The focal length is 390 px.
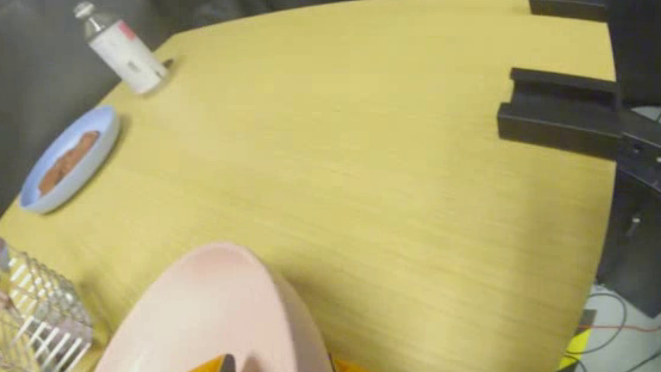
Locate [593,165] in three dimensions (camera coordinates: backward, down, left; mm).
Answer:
(-169, -15, -137)

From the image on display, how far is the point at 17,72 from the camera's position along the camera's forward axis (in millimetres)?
591

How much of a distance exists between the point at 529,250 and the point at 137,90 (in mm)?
557

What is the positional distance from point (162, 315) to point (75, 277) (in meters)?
0.177

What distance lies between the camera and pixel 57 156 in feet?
1.726

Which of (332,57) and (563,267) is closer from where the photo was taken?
(563,267)

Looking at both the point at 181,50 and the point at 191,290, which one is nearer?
the point at 191,290

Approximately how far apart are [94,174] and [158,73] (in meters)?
0.198

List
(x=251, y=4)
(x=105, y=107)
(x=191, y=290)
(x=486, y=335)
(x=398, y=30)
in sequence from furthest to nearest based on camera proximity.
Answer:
(x=251, y=4), (x=105, y=107), (x=398, y=30), (x=191, y=290), (x=486, y=335)

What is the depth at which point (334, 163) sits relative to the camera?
25.5cm

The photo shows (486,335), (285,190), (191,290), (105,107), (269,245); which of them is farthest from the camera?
(105,107)

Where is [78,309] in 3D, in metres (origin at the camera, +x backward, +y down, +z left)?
(-0.218, 0.097, 0.175)

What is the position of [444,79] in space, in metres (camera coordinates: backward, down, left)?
(-0.267, -0.089, -0.085)

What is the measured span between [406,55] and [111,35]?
0.401m

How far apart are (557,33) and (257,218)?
0.937 feet

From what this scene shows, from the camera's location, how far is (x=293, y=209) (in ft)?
0.788

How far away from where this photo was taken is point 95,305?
259 mm

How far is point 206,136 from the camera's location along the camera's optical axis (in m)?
0.363

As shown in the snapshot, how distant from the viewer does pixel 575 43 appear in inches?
9.24

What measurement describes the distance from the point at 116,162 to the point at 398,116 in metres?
0.351

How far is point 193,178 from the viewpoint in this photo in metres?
0.320

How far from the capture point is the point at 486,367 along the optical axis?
13.0cm

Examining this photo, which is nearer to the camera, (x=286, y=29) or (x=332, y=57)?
(x=332, y=57)
